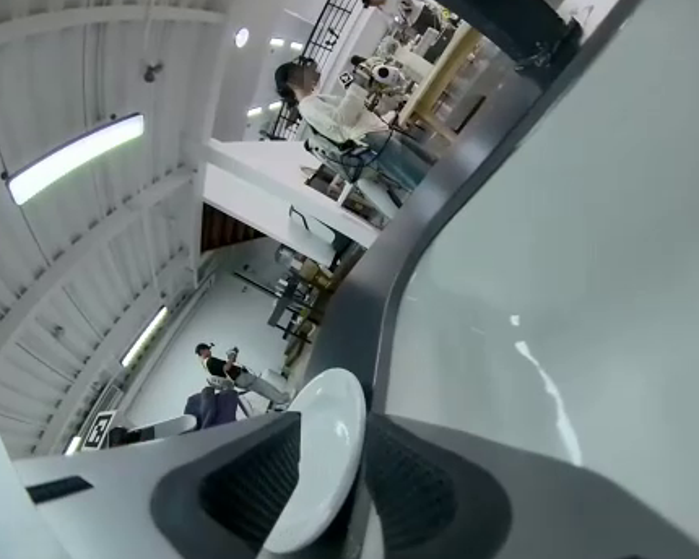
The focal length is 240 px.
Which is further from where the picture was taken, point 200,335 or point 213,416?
point 200,335

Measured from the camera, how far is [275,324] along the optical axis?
419.8 cm

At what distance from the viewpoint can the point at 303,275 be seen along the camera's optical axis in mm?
4101

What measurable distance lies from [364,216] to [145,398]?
193.64 inches

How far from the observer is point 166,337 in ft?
12.797

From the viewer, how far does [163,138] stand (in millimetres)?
2314

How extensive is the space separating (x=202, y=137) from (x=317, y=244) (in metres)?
2.402

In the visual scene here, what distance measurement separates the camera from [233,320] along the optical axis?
463.0cm

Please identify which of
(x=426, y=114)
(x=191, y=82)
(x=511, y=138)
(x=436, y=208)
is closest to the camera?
(x=511, y=138)

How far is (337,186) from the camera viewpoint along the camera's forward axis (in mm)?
3562

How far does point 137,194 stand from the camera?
2352 mm

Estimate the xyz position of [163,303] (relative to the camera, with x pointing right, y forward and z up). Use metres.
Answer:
(-3.254, 3.602, -0.384)

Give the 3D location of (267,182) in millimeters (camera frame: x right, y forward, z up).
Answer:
(-1068, 3040, 1296)

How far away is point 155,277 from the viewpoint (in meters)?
3.190

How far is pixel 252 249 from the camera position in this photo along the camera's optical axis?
519.4 centimetres

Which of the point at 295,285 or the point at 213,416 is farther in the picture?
the point at 295,285

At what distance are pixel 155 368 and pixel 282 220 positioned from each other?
3669 millimetres

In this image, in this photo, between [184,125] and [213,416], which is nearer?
[213,416]

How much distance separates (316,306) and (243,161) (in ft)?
8.442

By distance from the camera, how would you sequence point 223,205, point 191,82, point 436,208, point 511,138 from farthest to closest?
point 223,205
point 191,82
point 436,208
point 511,138

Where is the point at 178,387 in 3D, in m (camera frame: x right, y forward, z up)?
(-3.157, 3.666, -1.992)

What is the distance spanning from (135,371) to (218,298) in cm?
221.3

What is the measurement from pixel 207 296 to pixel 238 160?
9.875ft
